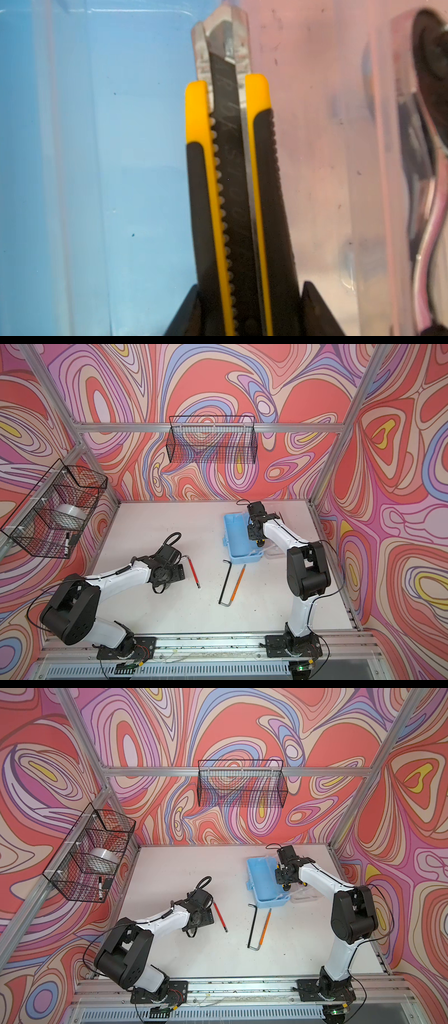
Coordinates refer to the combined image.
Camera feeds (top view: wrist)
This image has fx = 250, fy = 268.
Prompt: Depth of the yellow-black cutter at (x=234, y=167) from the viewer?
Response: Approximately 8.1 cm.

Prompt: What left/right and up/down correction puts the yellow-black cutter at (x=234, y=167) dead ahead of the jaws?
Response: Left 0.4 cm / up 4.8 cm.

